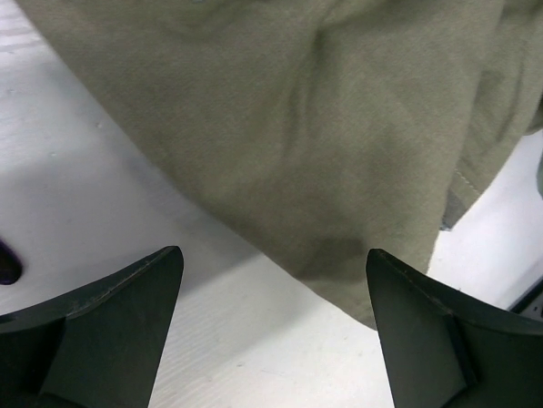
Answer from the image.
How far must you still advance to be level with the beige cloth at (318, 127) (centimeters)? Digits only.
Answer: 2.5
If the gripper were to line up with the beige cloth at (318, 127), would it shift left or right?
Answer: right
